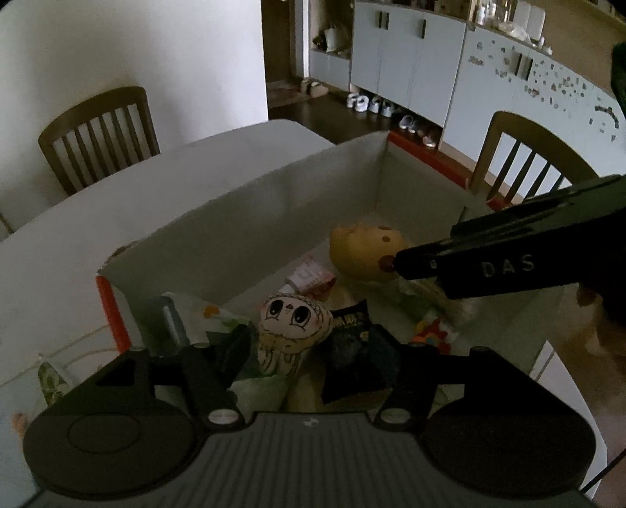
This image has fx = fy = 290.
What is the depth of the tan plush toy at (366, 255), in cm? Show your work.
Physical span ≈ 4.1 cm
Endpoints: (365, 280), (369, 226)
Span in the image = sqrt((369 - 365)^2 + (280 - 226)^2) = 54 px
Distance = focal length * physical span / span in the image = 290 * 4.1 / 54 = 22.0 cm
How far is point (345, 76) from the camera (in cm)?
223.4
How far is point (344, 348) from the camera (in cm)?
18.1
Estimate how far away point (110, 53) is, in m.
0.638
